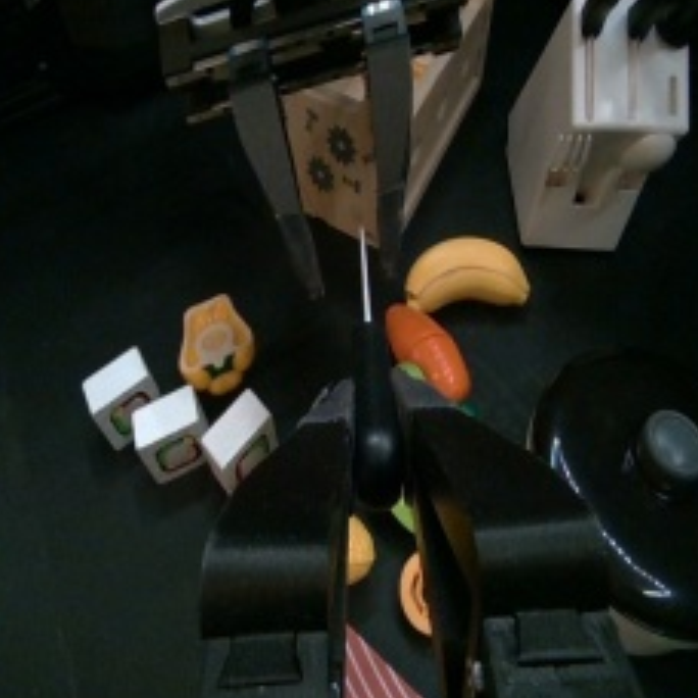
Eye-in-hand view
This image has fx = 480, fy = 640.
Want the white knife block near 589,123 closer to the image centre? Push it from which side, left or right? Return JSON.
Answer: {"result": "right"}
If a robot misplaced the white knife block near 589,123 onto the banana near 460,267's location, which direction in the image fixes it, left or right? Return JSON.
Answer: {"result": "right"}
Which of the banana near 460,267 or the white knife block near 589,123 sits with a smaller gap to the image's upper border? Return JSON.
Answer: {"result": "the white knife block"}
